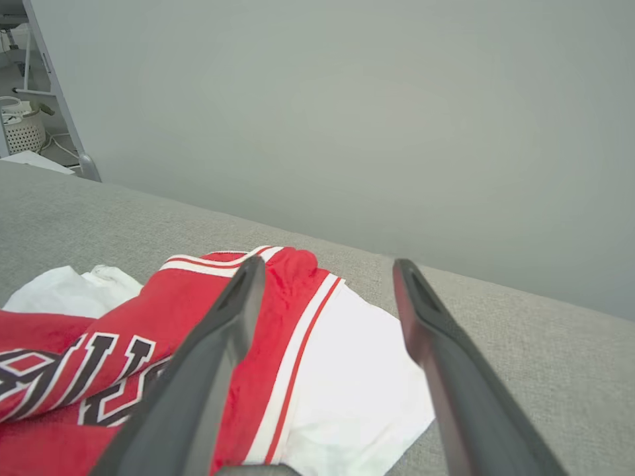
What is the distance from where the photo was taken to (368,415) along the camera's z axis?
20.0 cm

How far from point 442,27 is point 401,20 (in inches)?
1.87

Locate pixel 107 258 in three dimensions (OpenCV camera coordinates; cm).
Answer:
(-19.5, 1.9, 29.8)

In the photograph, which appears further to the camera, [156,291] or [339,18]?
[339,18]

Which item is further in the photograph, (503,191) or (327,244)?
(503,191)

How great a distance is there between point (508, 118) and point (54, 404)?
18.79 inches

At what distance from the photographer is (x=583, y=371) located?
9.74 inches

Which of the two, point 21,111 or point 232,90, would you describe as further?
point 21,111

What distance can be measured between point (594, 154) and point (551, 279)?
7.58 inches

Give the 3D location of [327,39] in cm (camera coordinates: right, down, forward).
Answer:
(1.3, -25.2, 40.8)

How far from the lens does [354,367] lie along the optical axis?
226mm

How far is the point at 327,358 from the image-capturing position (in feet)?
0.75

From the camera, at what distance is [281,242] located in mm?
354

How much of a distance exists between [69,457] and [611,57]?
536mm

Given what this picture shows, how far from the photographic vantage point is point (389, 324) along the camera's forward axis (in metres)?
0.26

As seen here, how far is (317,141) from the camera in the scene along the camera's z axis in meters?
0.49

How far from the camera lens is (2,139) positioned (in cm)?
102.1
